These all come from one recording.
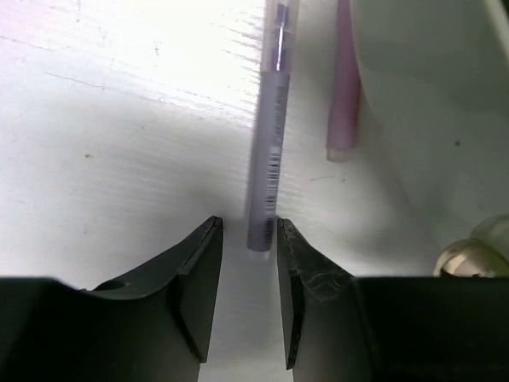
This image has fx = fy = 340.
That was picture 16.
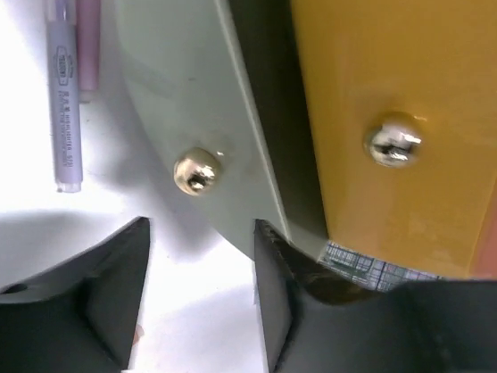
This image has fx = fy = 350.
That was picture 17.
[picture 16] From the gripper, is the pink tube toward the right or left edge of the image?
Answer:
right
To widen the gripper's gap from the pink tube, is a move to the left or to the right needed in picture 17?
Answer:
right
